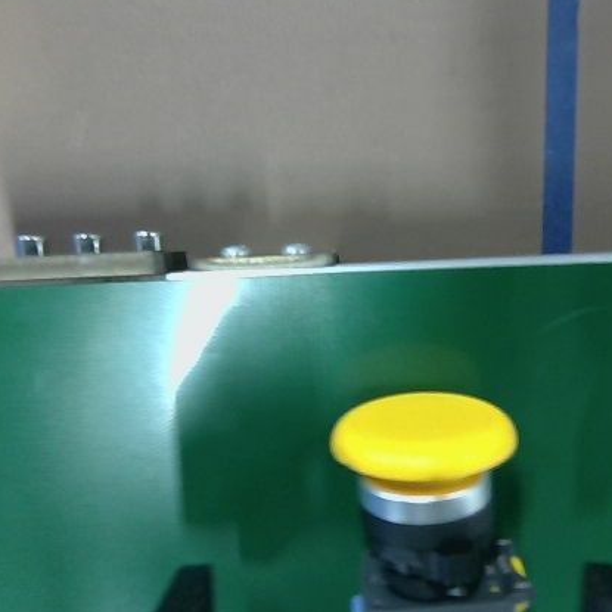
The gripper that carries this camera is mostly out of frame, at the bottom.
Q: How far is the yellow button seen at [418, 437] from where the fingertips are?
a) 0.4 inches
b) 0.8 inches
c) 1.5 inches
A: c
